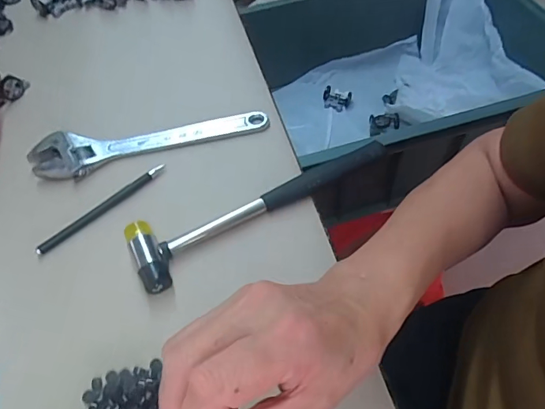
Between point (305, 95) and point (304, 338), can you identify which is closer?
point (304, 338)

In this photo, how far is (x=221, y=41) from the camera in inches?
26.34

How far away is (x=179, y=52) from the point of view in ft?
2.219

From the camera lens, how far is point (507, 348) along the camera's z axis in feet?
1.039

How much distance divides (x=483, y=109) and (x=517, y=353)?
13.82 inches

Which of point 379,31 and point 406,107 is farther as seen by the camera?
point 379,31

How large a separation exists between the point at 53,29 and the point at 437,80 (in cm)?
62.9

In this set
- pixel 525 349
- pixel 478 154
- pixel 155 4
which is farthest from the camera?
pixel 155 4

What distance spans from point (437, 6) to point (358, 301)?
2.387ft

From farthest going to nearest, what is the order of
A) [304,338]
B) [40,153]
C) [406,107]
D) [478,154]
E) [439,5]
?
1. [439,5]
2. [406,107]
3. [40,153]
4. [478,154]
5. [304,338]

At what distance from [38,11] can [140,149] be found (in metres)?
0.320

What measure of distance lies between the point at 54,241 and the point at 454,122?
0.465 metres

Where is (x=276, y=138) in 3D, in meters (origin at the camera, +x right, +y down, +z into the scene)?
(0.004, -0.069, 0.463)

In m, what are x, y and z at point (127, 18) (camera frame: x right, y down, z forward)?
(-0.205, -0.263, 0.623)

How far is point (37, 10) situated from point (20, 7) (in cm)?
3.0

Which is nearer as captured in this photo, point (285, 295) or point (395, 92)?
point (285, 295)

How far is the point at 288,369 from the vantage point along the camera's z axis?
0.186 meters

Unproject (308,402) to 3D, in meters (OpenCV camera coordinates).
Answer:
(0.016, 0.092, 0.204)

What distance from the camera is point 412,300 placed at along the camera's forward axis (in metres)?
0.265

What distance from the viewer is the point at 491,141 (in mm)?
381

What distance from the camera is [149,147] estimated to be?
0.454 m

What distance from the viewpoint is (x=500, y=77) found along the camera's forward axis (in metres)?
0.761

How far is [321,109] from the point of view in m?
0.813
